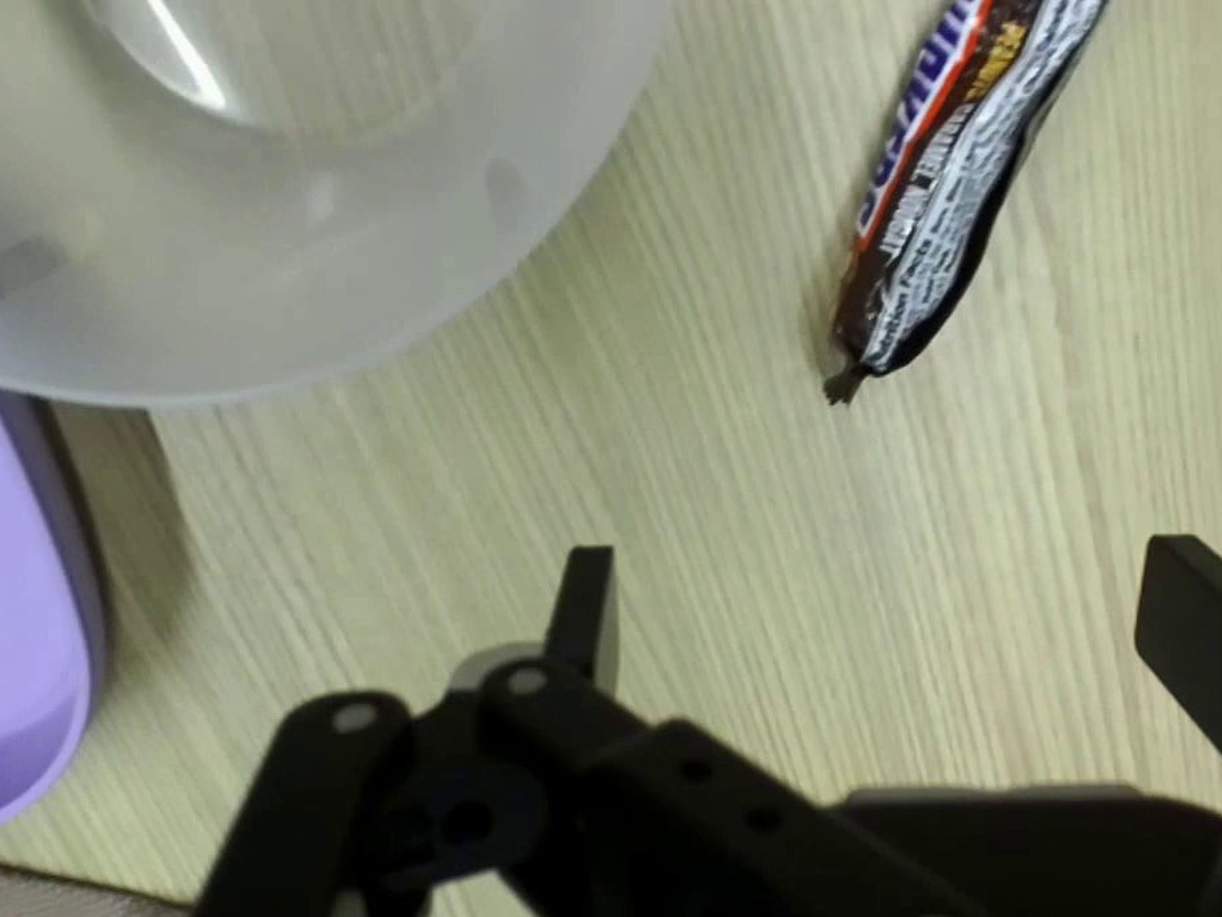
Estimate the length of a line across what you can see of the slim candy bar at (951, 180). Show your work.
Physical span ≈ 3.2 cm
Opposite edges: (883, 147), (1002, 205)
Apparent span = √((1002 - 883)² + (205 - 147)²) = 132 px
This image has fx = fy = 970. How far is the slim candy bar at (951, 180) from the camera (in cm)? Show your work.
Depth = focal length · physical span / apparent span = 970 · 3.2 / 132 = 23.5 cm
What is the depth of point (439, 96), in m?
0.24
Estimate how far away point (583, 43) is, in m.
0.23
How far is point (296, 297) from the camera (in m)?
0.23
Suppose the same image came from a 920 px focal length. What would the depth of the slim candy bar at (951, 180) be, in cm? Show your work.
Depth = focal length · physical span / apparent span = 920 · 3.2 / 132 = 22.3 cm
